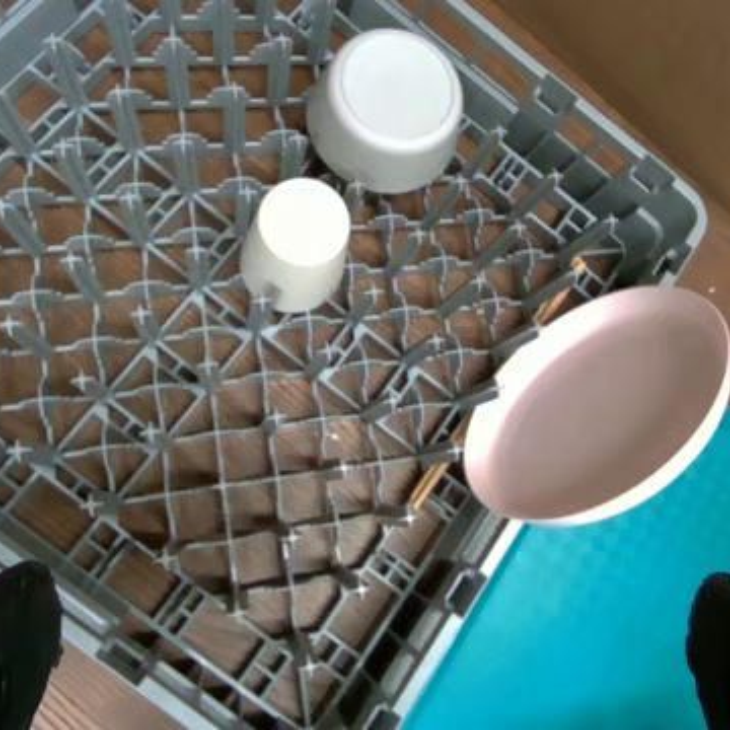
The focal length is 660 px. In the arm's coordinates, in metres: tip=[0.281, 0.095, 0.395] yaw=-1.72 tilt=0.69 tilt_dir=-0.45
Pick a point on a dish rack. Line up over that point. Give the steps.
Dish rack: at (224, 550)
Going straight down, the gripper lands at: (242, 516)
Offset right in the picture ≈ -0.013 m
Offset up in the picture ≈ -0.024 m
Picture right, in the arm's axes = (cos(yaw), sin(yaw)) = (cos(-1.72), sin(-1.72)) = (-0.149, -0.989)
Picture up, in the arm's axes = (-sin(yaw), cos(yaw)) = (0.989, -0.149)
Move = offset right * picture right + offset up * picture up = -0.013 * (-0.149, -0.989) + (-0.024) * (0.989, -0.149) = (-0.022, 0.016) m
Goal = tip + move = (0.281, 0.095) + (-0.022, 0.016) = (0.259, 0.111) m
Distance to move = sqrt((-0.022)^2 + 0.016^2) = 0.027 m
Lined up before the move (within 0.02 m)? 0.027 >= 0.02, so no
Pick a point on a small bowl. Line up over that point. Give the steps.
Small bowl: at (599, 424)
Going straight down, the gripper lands at: (242, 516)
Offset right in the picture ≈ 0.210 m
Offset up in the picture ≈ 0.061 m
Picture right, in the arm's axes = (cos(yaw), sin(yaw)) = (cos(-1.72), sin(-1.72)) = (-0.149, -0.989)
Picture up, in the arm's axes = (-sin(yaw), cos(yaw)) = (0.989, -0.149)
Move = offset right * picture right + offset up * picture up = 0.210 * (-0.149, -0.989) + 0.061 * (0.989, -0.149) = (0.029, -0.217) m
Goal = tip + move = (0.281, 0.095) + (0.029, -0.217) = (0.310, -0.122) m
Distance to move = sqrt(0.029^2 + (-0.217)^2) = 0.219 m
Lined up before the move (within 0.02 m)? 0.219 >= 0.02, so no
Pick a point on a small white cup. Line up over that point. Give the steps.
Small white cup: at (386, 92)
Going straight down, the gripper lands at: (242, 516)
Offset right in the picture ≈ 0.078 m
Offset up in the picture ≈ 0.291 m
Picture right, in the arm's axes = (cos(yaw), sin(yaw)) = (cos(-1.72), sin(-1.72)) = (-0.149, -0.989)
Picture up, in the arm's axes = (-sin(yaw), cos(yaw)) = (0.989, -0.149)
Move = offset right * picture right + offset up * picture up = 0.078 * (-0.149, -0.989) + 0.291 * (0.989, -0.149) = (0.276, -0.121) m
Goal = tip + move = (0.281, 0.095) + (0.276, -0.121) = (0.557, -0.026) m
Distance to move = sqrt(0.276^2 + (-0.121)^2) = 0.301 m
Lined up before the move (within 0.02 m)? 0.301 >= 0.02, so no
